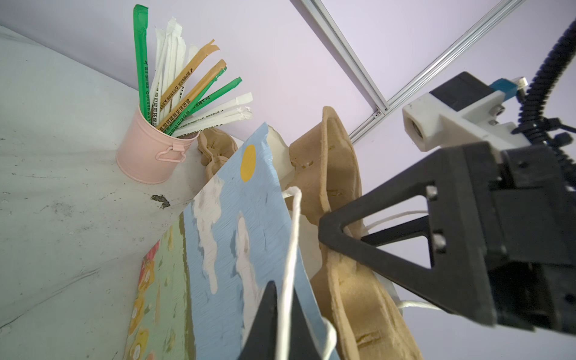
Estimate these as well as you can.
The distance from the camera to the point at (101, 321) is 22.8 centimeters.
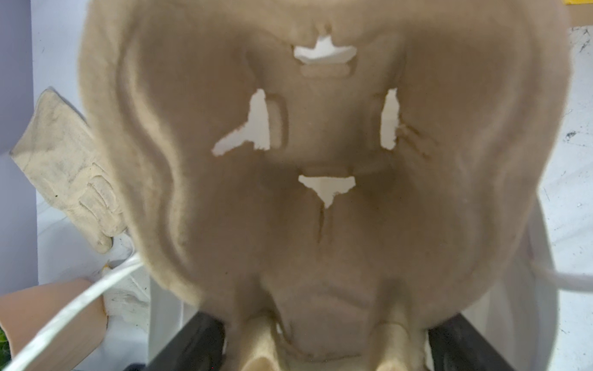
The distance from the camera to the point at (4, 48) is 50.7 centimeters.
